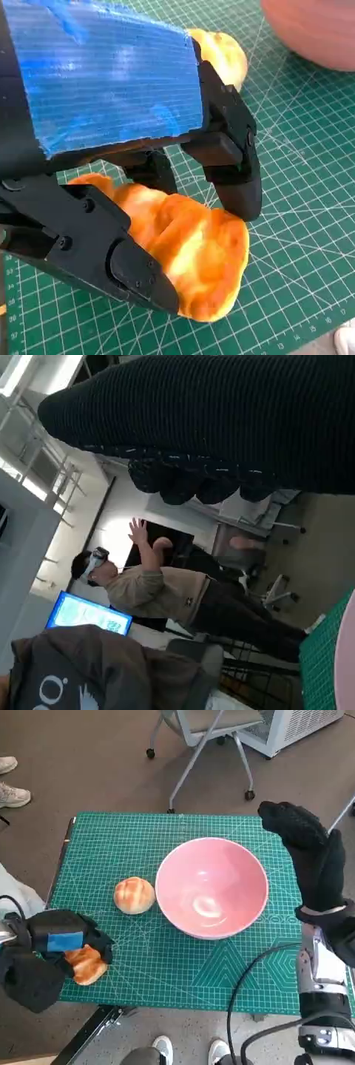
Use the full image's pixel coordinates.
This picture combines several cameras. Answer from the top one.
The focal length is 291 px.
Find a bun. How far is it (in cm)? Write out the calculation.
Pixel: (222, 55)
Opposite edges: (201, 29), (244, 79)
Size in the image = sqrt((244 - 201)^2 + (79 - 29)^2) = 66 px
Actual size: about 5.2 cm
Distance = focal length * actual size / size in the image = 291 * 5.2 / 66 = 22.9 cm
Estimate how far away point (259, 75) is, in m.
0.262
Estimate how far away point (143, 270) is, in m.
0.094
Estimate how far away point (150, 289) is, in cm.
9.7
